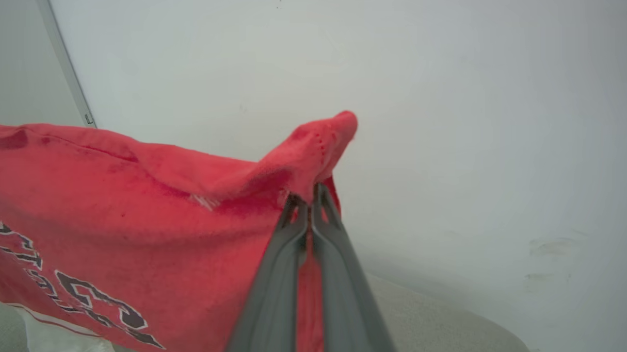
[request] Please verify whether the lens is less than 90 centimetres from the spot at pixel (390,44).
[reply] Yep.
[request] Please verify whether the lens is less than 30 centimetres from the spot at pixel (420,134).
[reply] Nope.
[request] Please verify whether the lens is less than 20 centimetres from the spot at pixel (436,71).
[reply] Nope.
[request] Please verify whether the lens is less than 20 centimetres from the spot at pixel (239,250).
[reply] Yep.
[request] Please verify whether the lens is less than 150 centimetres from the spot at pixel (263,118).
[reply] Yep.
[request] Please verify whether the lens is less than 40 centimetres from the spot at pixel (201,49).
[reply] Nope.
